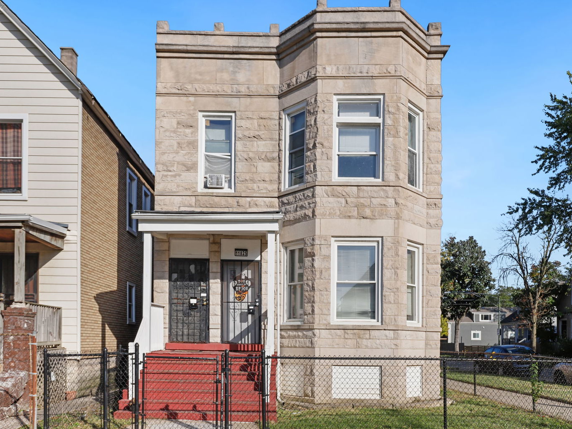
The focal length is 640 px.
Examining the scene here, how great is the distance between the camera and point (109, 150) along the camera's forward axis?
18459mm

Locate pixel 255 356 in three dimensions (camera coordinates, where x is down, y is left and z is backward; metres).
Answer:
(2.84, 0.62, -12.86)

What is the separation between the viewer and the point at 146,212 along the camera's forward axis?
1377 cm

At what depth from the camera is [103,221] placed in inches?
694

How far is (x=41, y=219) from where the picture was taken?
1452cm

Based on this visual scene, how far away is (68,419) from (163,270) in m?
4.58

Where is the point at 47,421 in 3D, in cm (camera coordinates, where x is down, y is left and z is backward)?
(332, 383, -1025)

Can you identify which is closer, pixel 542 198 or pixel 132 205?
pixel 132 205

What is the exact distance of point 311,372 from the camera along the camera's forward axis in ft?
45.9

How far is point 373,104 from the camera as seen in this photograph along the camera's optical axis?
1490cm

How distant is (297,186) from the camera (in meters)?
15.1

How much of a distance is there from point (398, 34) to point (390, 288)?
578 cm

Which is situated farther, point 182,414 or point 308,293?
point 308,293

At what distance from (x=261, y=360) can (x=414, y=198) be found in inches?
248

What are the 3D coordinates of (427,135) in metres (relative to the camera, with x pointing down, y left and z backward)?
(-1.93, -3.45, -15.83)

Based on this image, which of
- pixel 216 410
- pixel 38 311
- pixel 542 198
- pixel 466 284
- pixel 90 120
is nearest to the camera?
pixel 216 410

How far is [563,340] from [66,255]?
1277 inches

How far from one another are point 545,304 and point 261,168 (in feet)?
112

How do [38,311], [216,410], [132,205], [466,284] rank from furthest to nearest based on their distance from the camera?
[466,284] > [132,205] > [38,311] > [216,410]

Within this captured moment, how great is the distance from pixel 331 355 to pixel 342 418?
2440 millimetres

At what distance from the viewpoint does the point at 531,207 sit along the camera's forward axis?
29.5m

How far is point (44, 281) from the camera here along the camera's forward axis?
591 inches
